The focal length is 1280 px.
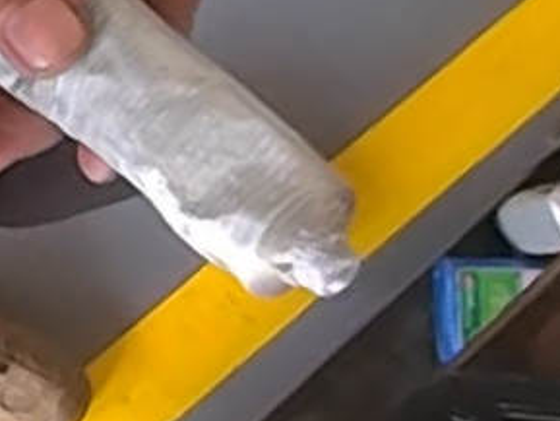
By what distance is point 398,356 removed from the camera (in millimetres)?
1343

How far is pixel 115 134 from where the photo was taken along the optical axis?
0.280 m

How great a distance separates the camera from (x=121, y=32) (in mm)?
291

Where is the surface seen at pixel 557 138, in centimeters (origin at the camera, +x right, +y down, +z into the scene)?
(29.1, -7.7, 138.8)

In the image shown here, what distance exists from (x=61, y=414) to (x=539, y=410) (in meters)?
0.860

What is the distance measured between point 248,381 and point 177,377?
0.075 metres

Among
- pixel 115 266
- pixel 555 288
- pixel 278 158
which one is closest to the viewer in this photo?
pixel 278 158

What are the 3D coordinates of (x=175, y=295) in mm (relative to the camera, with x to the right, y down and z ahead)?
(-111, 90, 1364)

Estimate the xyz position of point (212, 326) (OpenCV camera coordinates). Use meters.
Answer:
(-0.073, 0.124, 1.375)

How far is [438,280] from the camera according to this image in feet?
4.298

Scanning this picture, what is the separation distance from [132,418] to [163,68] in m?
1.096

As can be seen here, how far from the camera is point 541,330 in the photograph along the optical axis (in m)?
0.602

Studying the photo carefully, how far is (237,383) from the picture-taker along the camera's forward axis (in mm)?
1364

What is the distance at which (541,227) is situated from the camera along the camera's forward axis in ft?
4.341

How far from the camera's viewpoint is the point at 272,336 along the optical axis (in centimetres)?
137.1

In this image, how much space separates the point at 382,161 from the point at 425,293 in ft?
0.761

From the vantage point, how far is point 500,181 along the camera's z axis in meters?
1.399

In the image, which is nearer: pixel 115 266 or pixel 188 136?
pixel 188 136

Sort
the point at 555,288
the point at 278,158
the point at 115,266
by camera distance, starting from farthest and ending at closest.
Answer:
the point at 115,266
the point at 555,288
the point at 278,158

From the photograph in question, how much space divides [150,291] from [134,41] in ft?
3.573

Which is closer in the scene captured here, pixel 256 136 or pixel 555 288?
pixel 256 136

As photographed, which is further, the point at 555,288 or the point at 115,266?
the point at 115,266

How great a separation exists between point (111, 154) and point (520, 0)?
4.842ft
